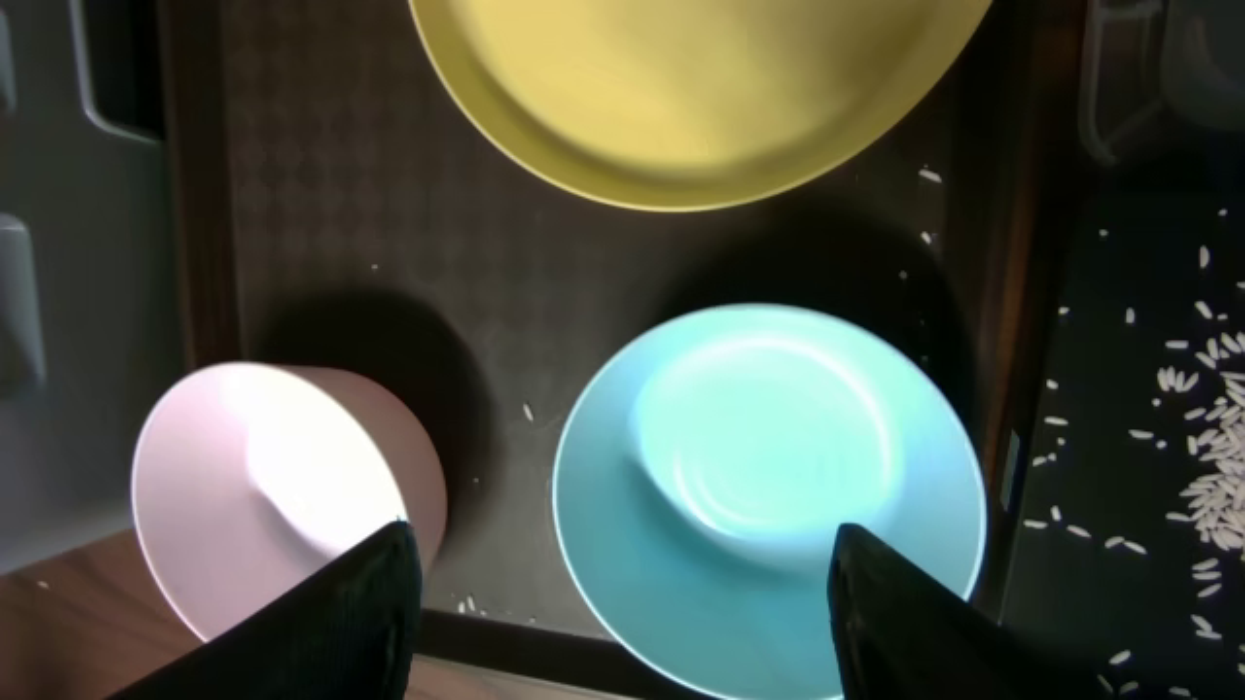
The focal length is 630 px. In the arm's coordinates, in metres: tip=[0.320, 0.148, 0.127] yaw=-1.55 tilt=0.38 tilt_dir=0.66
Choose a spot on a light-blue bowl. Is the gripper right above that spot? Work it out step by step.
Light-blue bowl: at (763, 430)
Where the gripper would land: (706, 403)
Error right in the picture ≈ 0.020 m
Error up in the picture ≈ -0.008 m
Picture right, in the arm's axes = (cos(yaw), sin(yaw)) = (cos(-1.55), sin(-1.55)) = (0.021, -1.000)
Picture up, in the arm's axes = (-sin(yaw), cos(yaw)) = (1.000, 0.021)
Move = error right · picture right + error up · picture up = 0.020 · (0.021, -1.000) + (-0.008) · (1.000, 0.021) = (-0.008, -0.020) m
New position = tip + move = (0.320, 0.148) + (-0.008, -0.020) = (0.312, 0.128) m
Length of the move = √((-0.008)² + (-0.020)²) = 0.022 m
Lined up (within 0.02 m)? 0.022 ≥ 0.02, so no
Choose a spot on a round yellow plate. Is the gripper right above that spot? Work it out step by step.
Round yellow plate: at (675, 105)
Where the gripper would land: (706, 403)
Error right in the picture ≈ -0.013 m
Error up in the picture ≈ 0.100 m
Picture right, in the arm's axes = (cos(yaw), sin(yaw)) = (cos(-1.55), sin(-1.55)) = (0.021, -1.000)
Picture up, in the arm's axes = (-sin(yaw), cos(yaw)) = (1.000, 0.021)
Move = error right · picture right + error up · picture up = -0.013 · (0.021, -1.000) + 0.100 · (1.000, 0.021) = (0.100, 0.015) m
New position = tip + move = (0.320, 0.148) + (0.100, 0.015) = (0.420, 0.163) m
Length of the move = √(0.100² + 0.015²) = 0.101 m
Lined up (within 0.02 m)? 0.101 ≥ 0.02, so no
